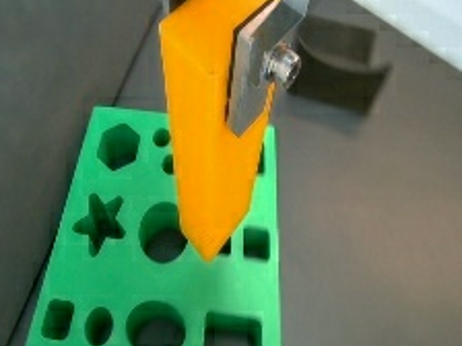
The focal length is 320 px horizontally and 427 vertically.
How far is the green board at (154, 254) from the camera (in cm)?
32.6
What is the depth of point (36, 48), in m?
0.402
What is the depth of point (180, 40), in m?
0.129
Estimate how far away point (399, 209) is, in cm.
40.3
